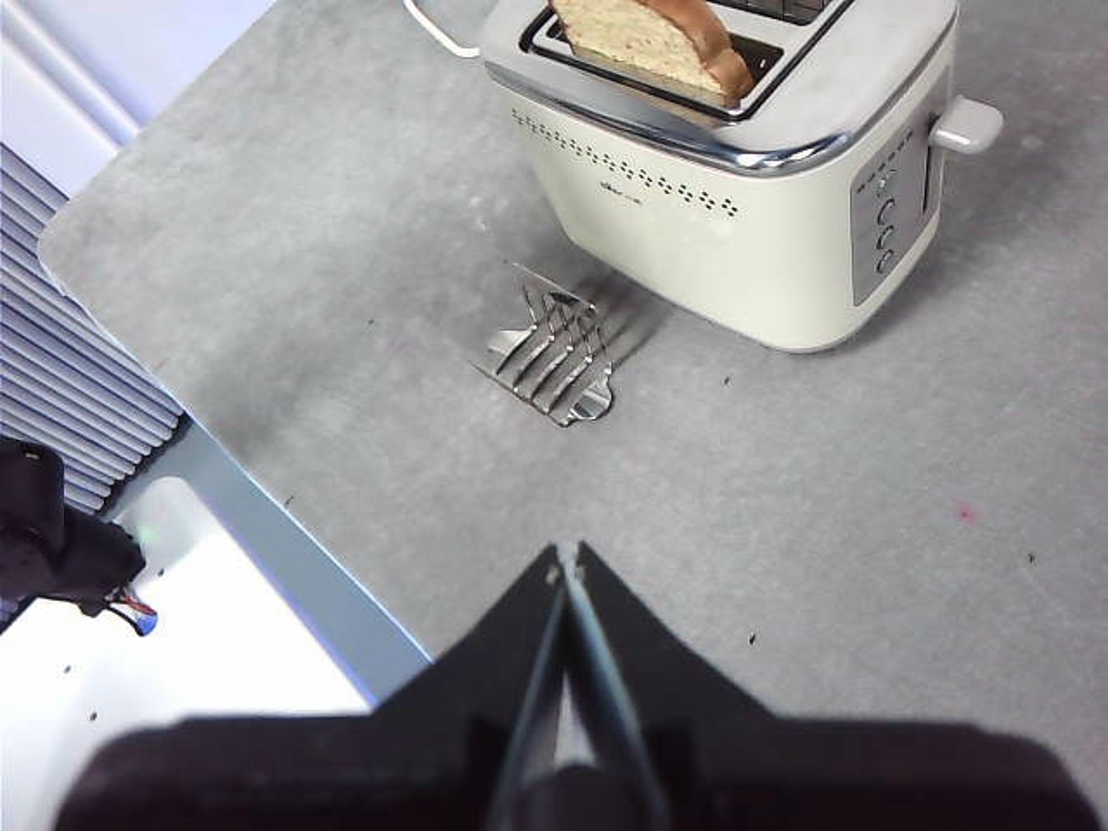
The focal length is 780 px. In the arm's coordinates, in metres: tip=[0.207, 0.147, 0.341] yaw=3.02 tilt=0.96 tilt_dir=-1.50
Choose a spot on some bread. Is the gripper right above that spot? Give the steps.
Bread: at (670, 38)
Where the gripper would land: (736, 812)
Error right in the image ≈ 0.018 m, after correcting for the viewing angle (in raw pixels, the point is left of the landing spot)
Error up in the image ≈ 0.294 m
Image right, in the arm's axes = (cos(yaw), sin(yaw)) = (cos(3.02), sin(3.02)) = (-0.993, 0.121)
Image up, in the arm's axes = (-sin(yaw), cos(yaw)) = (-0.121, -0.993)
Move = error right × image right + error up × image up = 0.018 × (-0.993, 0.121) + 0.294 × (-0.121, -0.993) = (-0.053, -0.290) m
Goal = tip + move = (0.207, 0.147) + (-0.053, -0.290) = (0.154, -0.143) m
Length of the move = √((-0.053)² + (-0.290)²) = 0.295 m
Lined up (within 0.02 m)? 0.295 ≥ 0.02, so no
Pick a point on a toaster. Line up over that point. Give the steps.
Toaster: at (774, 212)
Where the gripper would land: (736, 812)
Error right in the image ≈ 0.055 m
Error up in the image ≈ 0.238 m
Image right, in the arm's axes = (cos(yaw), sin(yaw)) = (cos(3.02), sin(3.02)) = (-0.993, 0.121)
Image up, in the arm's axes = (-sin(yaw), cos(yaw)) = (-0.121, -0.993)
Move = error right × image right + error up × image up = 0.055 × (-0.993, 0.121) + 0.238 × (-0.121, -0.993) = (-0.083, -0.230) m
Goal = tip + move = (0.207, 0.147) + (-0.083, -0.230) = (0.124, -0.083) m
Length of the move = √((-0.083)² + (-0.230)²) = 0.245 m
Lined up before the move (within 0.02 m)? 0.245 ≥ 0.02, so no
